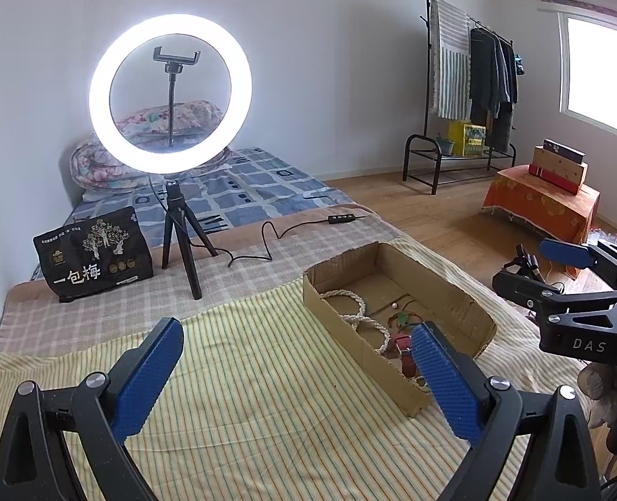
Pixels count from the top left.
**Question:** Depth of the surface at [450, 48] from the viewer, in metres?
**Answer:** The depth is 1.465 m.

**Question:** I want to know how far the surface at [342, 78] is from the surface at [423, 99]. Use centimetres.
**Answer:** Around 82.3 cm, point to point.

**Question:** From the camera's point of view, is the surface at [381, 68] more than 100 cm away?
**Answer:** yes

